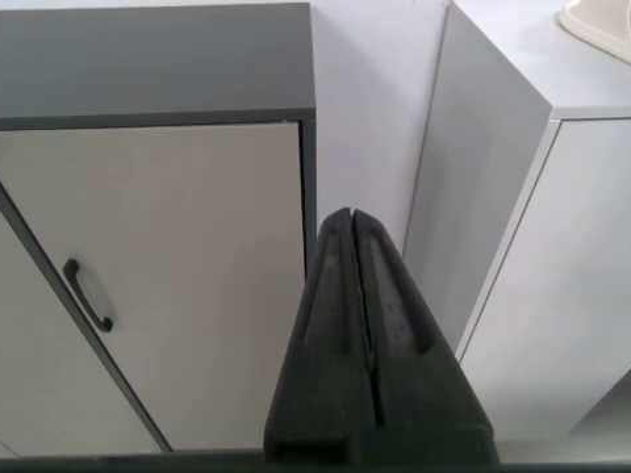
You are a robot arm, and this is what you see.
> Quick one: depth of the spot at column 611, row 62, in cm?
Looks like 36.0 cm.
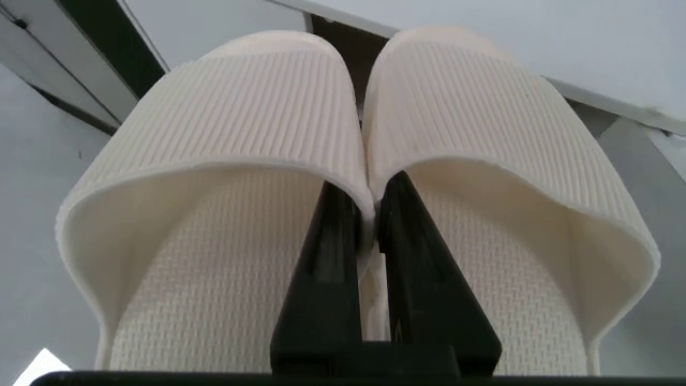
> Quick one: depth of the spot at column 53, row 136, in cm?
Looks like 123.1 cm.
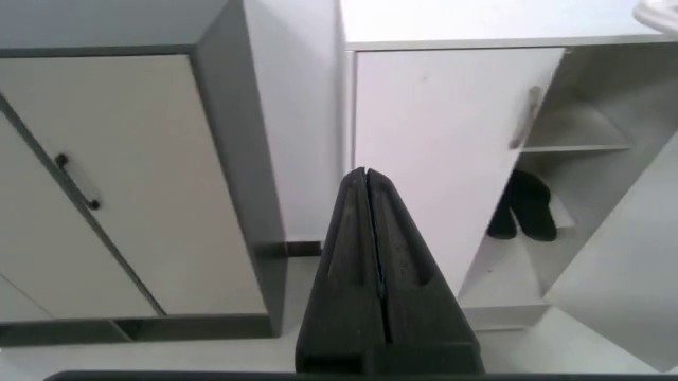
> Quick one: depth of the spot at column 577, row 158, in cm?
Looks like 70.5 cm.
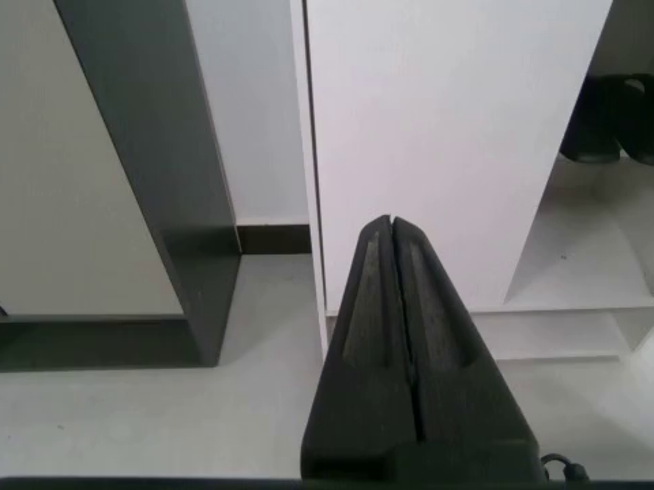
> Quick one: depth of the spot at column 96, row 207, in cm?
Looks like 49.6 cm.
